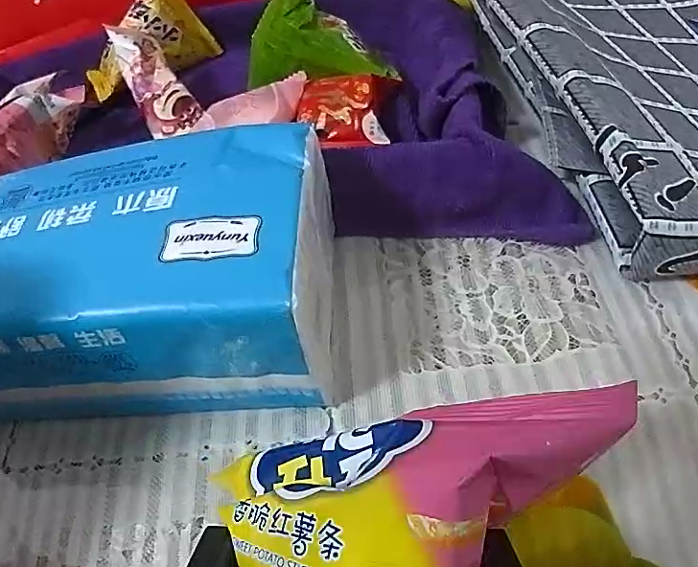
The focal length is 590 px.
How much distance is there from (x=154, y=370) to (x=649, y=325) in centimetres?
16.9

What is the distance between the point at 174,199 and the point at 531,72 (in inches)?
7.18

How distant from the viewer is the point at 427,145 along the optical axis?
0.217 metres

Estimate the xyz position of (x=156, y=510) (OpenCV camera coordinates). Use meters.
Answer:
(-0.060, 0.068, 0.166)

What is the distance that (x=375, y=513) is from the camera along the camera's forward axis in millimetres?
87

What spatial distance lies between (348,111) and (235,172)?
0.334 feet

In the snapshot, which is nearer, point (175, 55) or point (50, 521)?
point (50, 521)

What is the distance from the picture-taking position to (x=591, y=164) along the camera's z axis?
0.778ft

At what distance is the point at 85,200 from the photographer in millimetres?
178

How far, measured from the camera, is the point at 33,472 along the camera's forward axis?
0.179 meters

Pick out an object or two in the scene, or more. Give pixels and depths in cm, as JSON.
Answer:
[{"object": "folded grey checked cloth", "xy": [678, 76], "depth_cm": 27.6}]

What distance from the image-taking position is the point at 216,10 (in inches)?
14.45

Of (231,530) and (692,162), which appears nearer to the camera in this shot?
(231,530)

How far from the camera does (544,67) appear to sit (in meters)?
0.243

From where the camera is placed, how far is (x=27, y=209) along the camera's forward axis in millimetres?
182

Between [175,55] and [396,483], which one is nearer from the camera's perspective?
[396,483]

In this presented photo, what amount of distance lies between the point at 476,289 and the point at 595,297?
1.79 inches

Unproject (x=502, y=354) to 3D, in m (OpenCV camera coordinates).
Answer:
(0.052, 0.023, 0.192)
